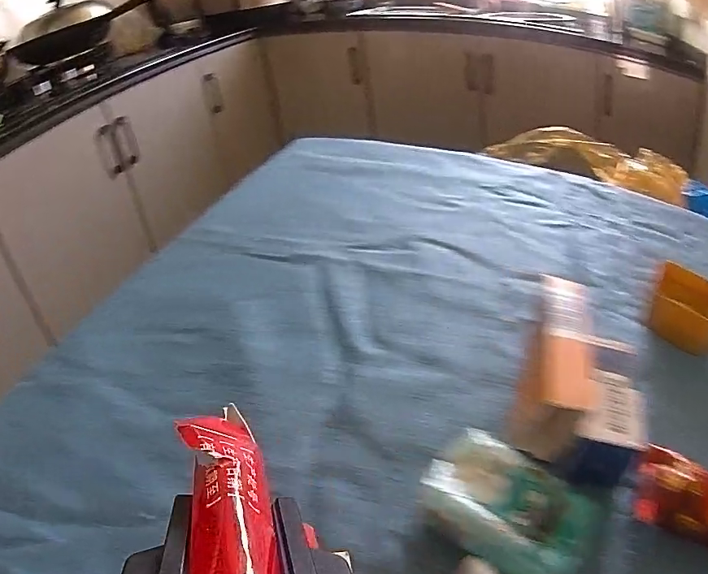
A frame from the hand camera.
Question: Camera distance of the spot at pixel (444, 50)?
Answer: Roughly 141.6 centimetres.

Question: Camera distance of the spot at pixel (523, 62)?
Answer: Roughly 134.6 centimetres.

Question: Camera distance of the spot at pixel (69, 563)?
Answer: Roughly 18.8 centimetres.

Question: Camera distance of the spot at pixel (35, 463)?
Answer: Roughly 23.5 centimetres.

